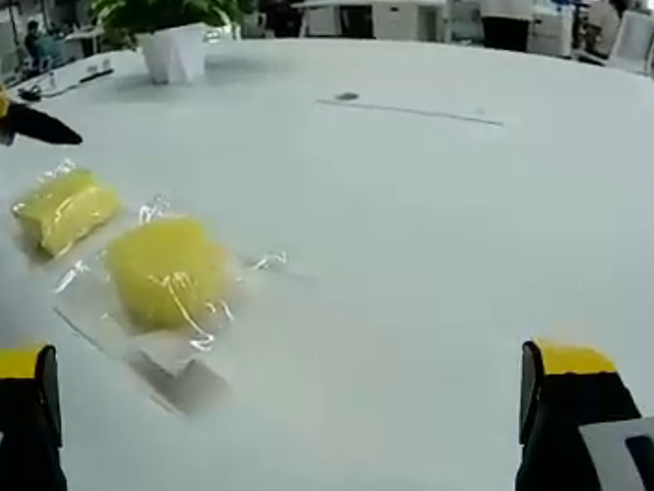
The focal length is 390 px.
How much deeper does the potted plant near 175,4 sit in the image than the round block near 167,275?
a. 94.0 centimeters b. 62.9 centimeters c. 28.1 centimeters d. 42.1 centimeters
d.
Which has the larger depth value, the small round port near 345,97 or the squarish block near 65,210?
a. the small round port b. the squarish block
a.
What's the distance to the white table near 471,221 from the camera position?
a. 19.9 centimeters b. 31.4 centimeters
b.
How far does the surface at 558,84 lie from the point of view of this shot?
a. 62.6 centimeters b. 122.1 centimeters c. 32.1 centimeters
a.
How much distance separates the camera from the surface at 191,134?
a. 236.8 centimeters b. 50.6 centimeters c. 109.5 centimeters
b.
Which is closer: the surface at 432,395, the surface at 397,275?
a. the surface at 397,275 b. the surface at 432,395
b.
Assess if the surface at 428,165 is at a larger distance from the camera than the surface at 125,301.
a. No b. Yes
b.
